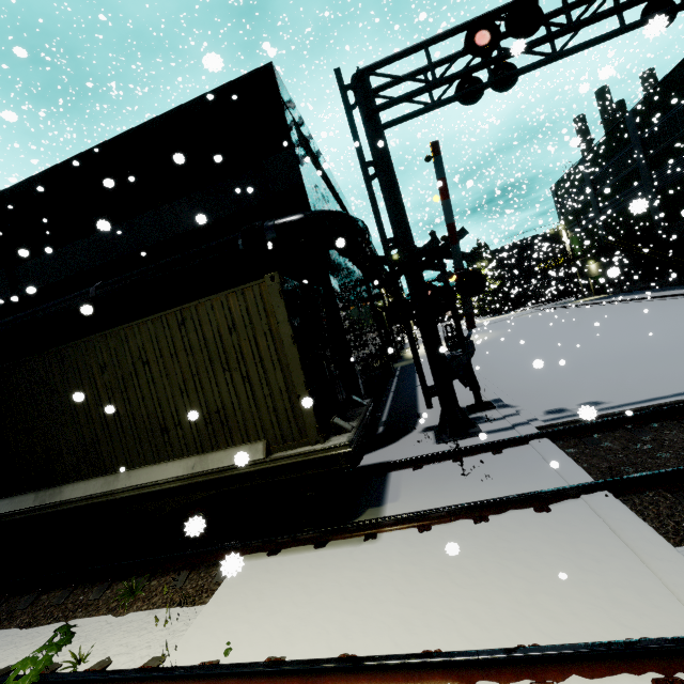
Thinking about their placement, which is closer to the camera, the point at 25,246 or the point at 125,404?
the point at 125,404

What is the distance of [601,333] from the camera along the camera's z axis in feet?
57.2

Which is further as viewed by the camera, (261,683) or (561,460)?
(561,460)

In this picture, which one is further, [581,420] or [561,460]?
[581,420]

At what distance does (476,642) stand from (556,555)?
1382mm

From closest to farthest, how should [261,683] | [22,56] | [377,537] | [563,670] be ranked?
[563,670] → [261,683] → [377,537] → [22,56]

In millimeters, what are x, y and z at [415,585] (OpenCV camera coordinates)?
(820, 2723, 3830)

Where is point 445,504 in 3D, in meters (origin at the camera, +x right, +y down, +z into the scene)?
(1.59, 2.51, 5.26)

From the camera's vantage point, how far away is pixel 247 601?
4.31 m

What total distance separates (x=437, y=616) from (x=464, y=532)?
1.33 m

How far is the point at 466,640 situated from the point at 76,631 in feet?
17.9

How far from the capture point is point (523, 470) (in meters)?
5.66

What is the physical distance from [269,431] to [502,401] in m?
7.16

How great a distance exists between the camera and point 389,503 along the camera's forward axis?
18.9ft

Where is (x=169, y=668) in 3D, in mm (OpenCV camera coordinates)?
(-1699, 3215, 3367)

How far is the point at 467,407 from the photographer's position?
32.1 ft

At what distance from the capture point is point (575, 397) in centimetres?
924

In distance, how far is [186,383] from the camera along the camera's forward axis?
18.3ft

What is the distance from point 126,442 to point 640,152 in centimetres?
4017

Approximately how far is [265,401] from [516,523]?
3.82 meters

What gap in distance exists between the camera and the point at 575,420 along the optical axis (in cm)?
750

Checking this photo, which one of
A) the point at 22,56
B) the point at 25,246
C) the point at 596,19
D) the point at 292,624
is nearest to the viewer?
the point at 292,624

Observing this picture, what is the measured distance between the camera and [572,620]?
2.95m
